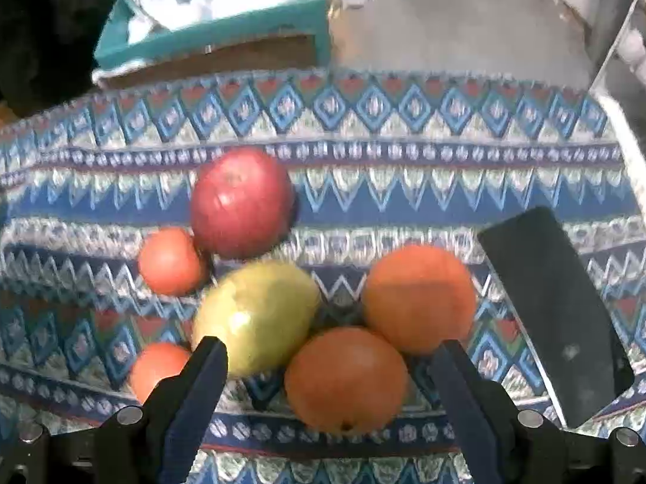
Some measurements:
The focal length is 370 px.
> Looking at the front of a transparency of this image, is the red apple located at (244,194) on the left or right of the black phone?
left
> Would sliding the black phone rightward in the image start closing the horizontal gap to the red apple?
no
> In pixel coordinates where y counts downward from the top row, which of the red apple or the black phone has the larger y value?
the black phone
